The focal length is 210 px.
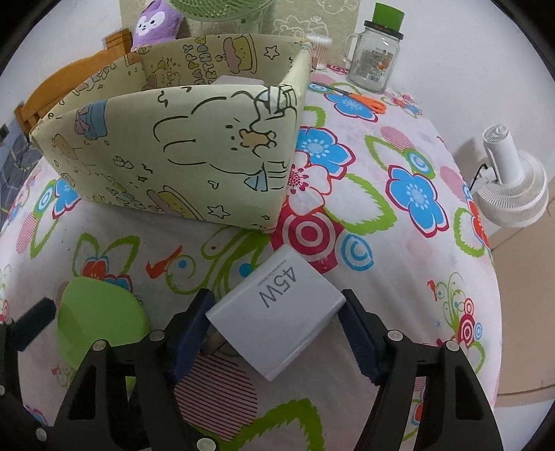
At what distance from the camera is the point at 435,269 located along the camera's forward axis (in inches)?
5.53

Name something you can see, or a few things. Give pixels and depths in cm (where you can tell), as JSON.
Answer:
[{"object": "cotton swab holder", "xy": [320, 48]}, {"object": "white fan", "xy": [510, 180]}, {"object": "cartoon-print storage box", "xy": [173, 146], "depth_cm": 7.9}, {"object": "green lid", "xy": [389, 17]}]

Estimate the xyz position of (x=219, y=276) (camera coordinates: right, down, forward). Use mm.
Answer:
(-35, 24, 128)

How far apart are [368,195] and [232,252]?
12.0cm

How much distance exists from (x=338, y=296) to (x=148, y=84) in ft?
0.93

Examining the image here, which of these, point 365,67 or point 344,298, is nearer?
point 344,298

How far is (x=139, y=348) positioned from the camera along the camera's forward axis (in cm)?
6.1

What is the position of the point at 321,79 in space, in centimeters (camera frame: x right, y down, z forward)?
(7.9, -27.8, 29.5)

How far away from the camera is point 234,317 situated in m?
0.09

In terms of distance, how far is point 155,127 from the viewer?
0.07 m

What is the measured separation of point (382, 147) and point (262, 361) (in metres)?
0.24

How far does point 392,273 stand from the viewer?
0.448 ft

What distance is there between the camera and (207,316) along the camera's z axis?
9.3 centimetres

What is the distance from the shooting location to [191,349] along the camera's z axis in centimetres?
7.8

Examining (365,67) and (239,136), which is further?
(365,67)

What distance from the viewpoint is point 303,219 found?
0.15 m

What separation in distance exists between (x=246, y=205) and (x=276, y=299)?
0.05m
